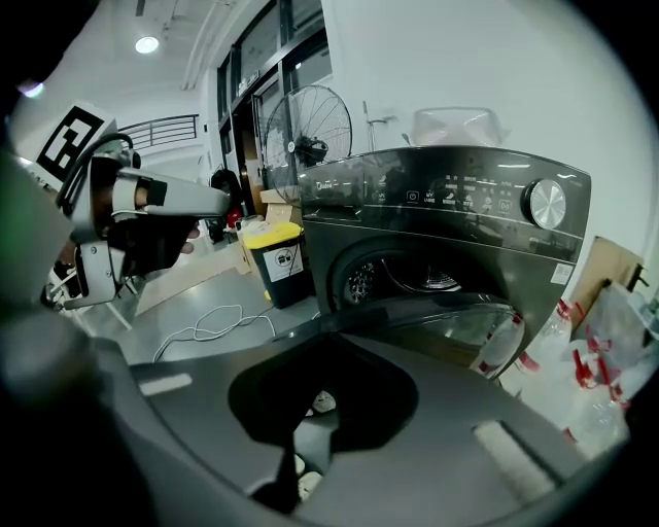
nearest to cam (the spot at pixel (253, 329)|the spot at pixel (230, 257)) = the spot at pixel (253, 329)
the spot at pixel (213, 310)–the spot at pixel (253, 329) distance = 52.6 cm
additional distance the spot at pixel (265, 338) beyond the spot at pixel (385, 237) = 61.2 cm
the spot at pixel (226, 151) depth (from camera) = 289.8 cm
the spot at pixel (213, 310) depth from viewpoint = 113.2 cm
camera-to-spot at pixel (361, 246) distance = 32.3 cm
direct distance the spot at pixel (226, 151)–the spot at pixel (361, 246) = 440.9 cm
